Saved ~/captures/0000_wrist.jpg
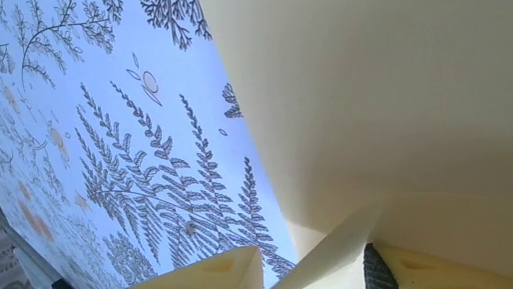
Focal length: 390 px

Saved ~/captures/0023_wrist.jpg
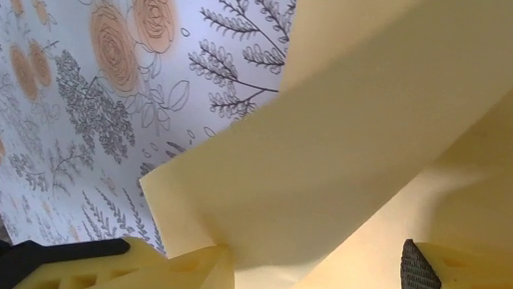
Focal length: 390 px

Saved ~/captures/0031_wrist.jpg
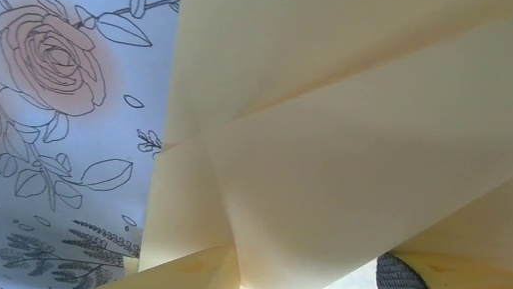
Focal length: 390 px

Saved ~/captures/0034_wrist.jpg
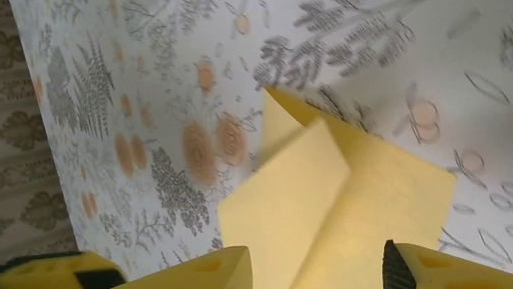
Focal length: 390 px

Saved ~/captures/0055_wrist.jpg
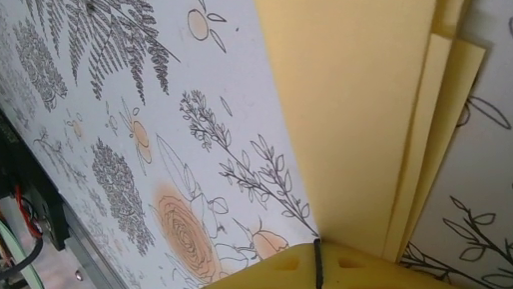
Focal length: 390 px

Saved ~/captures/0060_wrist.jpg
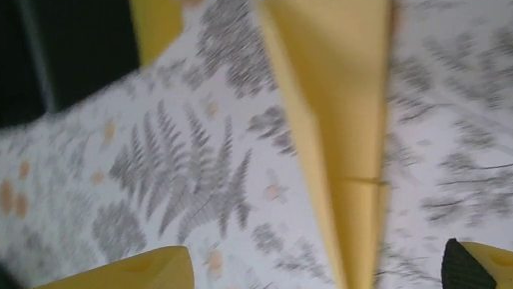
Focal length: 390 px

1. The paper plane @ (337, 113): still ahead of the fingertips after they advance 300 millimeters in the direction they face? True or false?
false
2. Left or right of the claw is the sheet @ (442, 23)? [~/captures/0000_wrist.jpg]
right
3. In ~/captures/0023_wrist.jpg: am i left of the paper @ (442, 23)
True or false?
true
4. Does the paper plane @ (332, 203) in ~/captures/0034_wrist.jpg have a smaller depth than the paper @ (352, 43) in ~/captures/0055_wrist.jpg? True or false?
false
